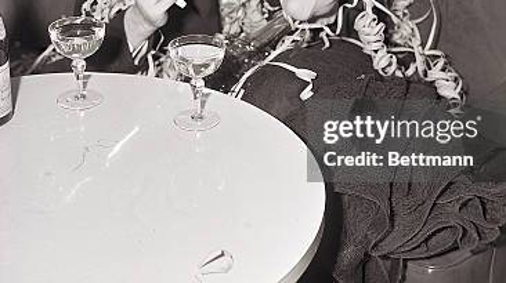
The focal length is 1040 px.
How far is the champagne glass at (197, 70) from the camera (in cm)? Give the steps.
Edges: (197, 36), (197, 131)
Physical span ~ 15.1 cm
Apparent span = 131 - 36 = 95 px
Distance from the camera = focal length * physical span / apparent span = 1040 * 15.1 / 95 = 165.3 cm
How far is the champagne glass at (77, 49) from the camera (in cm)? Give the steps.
Edges: (77, 16), (77, 111)
Physical span ~ 15.4 cm
Apparent span = 111 - 16 = 95 px
Distance from the camera = focal length * physical span / apparent span = 1040 * 15.4 / 95 = 168.6 cm
